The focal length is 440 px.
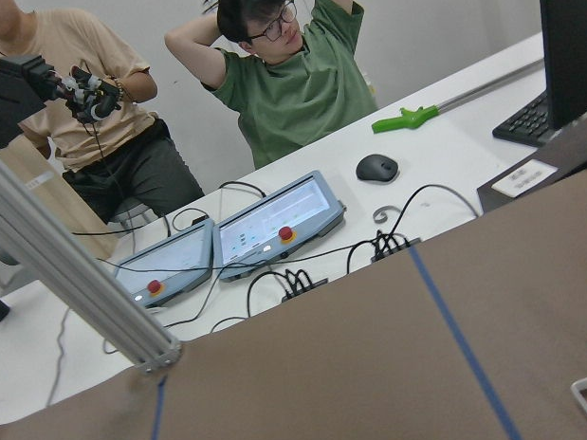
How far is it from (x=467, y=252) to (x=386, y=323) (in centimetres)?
14.0

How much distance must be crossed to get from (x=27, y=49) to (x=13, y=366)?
3.119 feet

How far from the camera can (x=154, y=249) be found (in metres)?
1.124

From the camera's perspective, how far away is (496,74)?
42.47 inches

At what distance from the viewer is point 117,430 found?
59.7 centimetres

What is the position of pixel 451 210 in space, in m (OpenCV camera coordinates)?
(0.283, -0.018, 0.782)

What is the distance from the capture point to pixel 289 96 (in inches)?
49.84

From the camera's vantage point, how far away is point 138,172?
1533 mm

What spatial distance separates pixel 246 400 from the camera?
1.765ft

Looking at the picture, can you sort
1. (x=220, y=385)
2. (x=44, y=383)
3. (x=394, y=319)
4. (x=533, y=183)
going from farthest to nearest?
1. (x=44, y=383)
2. (x=533, y=183)
3. (x=220, y=385)
4. (x=394, y=319)

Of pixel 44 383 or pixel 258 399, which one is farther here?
pixel 44 383

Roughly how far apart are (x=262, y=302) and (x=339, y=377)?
342mm

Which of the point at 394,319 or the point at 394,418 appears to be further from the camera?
the point at 394,319

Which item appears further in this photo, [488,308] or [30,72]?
[30,72]

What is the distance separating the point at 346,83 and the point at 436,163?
46.5cm

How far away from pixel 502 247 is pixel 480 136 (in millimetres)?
451

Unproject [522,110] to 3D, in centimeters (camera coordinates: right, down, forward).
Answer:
(46.8, -22.4, 88.7)

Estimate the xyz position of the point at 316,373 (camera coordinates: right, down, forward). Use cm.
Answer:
(2.7, 18.2, 52.1)

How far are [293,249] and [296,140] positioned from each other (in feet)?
1.554

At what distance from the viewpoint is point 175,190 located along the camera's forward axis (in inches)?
57.95

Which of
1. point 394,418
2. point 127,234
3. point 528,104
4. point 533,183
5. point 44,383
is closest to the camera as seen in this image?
point 394,418

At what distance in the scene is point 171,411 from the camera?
22.83 inches

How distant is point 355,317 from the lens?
21.97 inches
